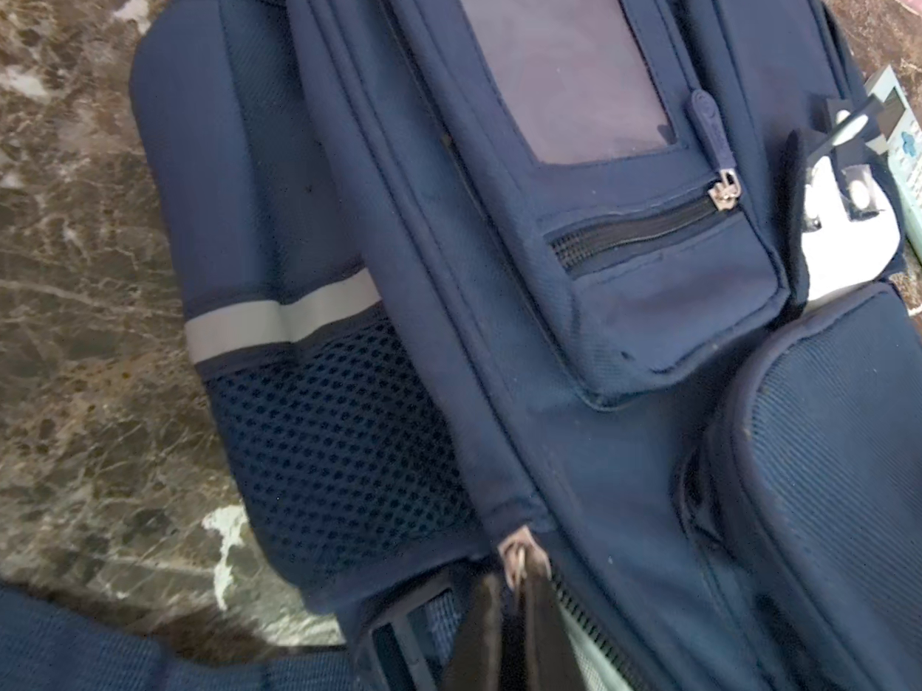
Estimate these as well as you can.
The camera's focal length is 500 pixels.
Query: Gripper needs to go left or right to reach the strap at pixel column 15, row 651? Reply in plain English.
Result: The strap at pixel column 15, row 651? left.
Query: Looking through the gripper camera, what's the vertical distance between the gripper's aim line and the strap at pixel column 15, row 651? Reply in plain English.
Result: Roughly 2.1 inches down.
Query: find the forward offset of the strap at pixel column 15, row 651 from the fingertips along the tool axis
Reply in plain English.
Result: Something like 0.9 inches.
Query: How much should the hand move in the plane at right angles to the fingers to point right at the backpack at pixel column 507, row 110? Reply in plain English.
Result: Adjust 0.0 inches to the left and 2.9 inches up.
Query: Along the gripper's pointing direction, would the backpack lie beyond a 2 inches advance?
Result: yes
